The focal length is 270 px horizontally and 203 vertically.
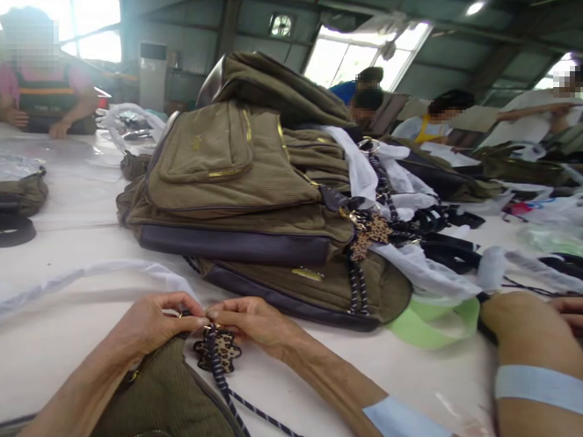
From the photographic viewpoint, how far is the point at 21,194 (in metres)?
0.425

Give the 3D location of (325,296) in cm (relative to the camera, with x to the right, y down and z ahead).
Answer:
(4.4, 14.4, 40.6)

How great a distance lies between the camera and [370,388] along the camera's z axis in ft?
0.908

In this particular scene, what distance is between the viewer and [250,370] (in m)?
0.299

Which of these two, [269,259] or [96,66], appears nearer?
[269,259]

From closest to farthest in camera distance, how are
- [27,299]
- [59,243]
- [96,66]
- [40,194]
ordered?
[27,299], [59,243], [40,194], [96,66]

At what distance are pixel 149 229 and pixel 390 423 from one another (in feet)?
1.205

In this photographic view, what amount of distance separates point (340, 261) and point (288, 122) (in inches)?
12.62

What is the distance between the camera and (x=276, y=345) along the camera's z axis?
284mm

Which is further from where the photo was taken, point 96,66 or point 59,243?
point 96,66

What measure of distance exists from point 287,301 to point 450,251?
1.554 ft

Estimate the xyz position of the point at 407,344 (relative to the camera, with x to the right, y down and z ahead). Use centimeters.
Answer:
(15.4, 23.4, 43.7)

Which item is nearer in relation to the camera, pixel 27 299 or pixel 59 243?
pixel 27 299

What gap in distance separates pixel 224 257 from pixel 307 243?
110 millimetres

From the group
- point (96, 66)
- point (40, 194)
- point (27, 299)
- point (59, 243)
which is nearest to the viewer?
point (27, 299)

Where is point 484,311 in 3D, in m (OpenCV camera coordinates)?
(0.267, 0.185, 0.505)

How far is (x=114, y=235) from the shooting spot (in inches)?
18.91

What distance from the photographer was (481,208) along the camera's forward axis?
1169mm

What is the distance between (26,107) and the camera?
3.665ft

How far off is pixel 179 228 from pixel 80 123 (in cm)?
127.0

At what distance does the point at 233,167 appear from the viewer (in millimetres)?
338

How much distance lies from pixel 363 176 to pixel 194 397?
415mm

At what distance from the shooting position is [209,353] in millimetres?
274
